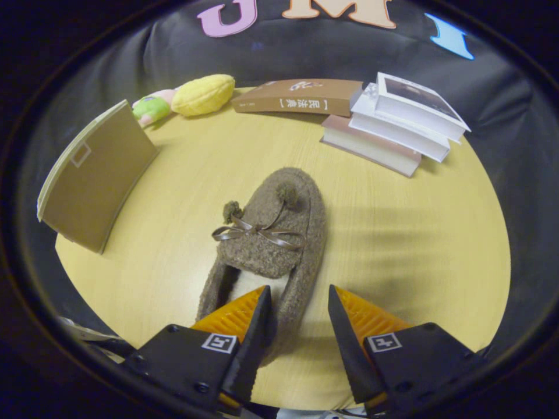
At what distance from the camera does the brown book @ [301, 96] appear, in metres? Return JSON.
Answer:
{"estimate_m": 0.284}
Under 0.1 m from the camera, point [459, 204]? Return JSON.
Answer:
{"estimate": false}
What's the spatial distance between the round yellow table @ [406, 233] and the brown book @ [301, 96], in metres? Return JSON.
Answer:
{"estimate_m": 0.305}
